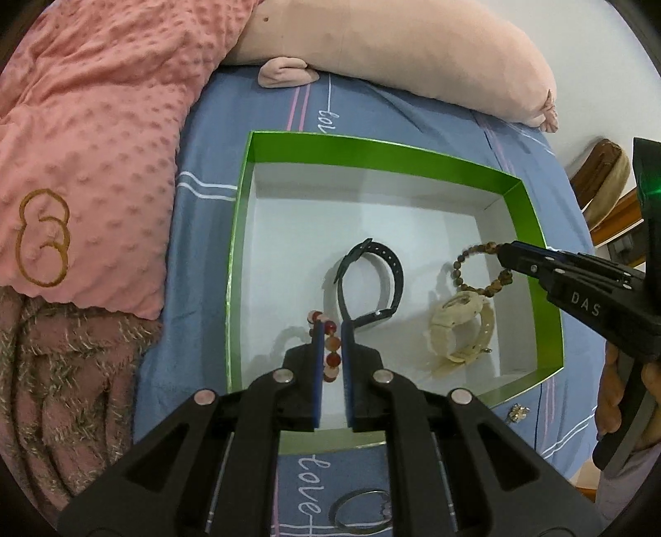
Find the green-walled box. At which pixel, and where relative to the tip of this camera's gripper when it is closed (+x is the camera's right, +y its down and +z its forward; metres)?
(533,230), offset (0.212, -0.069, 0.070)

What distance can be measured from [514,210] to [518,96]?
0.269 metres

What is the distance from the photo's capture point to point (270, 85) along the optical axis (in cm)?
27.8

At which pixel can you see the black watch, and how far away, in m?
[367,285], 0.217 m

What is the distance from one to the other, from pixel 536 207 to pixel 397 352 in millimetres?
350

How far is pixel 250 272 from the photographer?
201 millimetres

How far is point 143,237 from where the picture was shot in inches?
5.78

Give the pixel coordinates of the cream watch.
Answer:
(463, 326)

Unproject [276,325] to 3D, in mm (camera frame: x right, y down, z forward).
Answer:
(-42, 49, 192)

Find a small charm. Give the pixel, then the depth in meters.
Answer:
(519,411), 0.189 meters

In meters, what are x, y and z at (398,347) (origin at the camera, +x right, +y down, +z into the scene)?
(0.059, 0.071, 0.204)

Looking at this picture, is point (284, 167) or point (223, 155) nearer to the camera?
point (284, 167)

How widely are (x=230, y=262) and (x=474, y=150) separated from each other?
1.236 feet

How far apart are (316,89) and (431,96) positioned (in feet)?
0.622

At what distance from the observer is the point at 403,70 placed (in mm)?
277

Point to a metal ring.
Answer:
(364,512)

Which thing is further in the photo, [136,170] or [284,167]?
[284,167]

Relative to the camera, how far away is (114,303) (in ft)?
0.423

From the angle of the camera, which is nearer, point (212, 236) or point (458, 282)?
point (212, 236)

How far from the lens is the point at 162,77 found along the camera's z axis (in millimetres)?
172

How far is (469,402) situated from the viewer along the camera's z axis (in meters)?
0.061

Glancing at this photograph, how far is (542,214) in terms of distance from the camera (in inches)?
12.34

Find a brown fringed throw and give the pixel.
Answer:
[53, 392]
